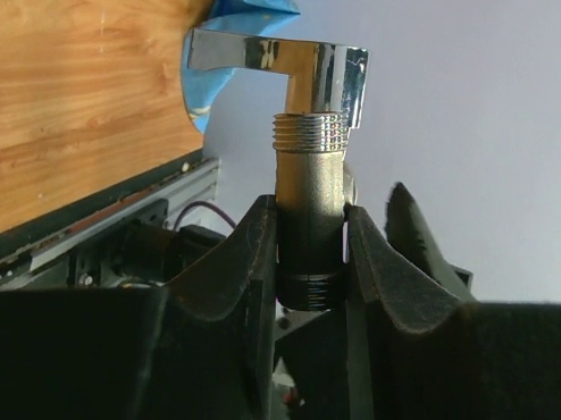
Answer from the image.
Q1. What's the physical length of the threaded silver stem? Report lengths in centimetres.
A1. 1.9

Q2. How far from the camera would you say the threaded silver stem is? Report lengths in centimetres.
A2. 12.3

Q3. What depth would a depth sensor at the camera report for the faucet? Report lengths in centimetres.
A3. 12.8

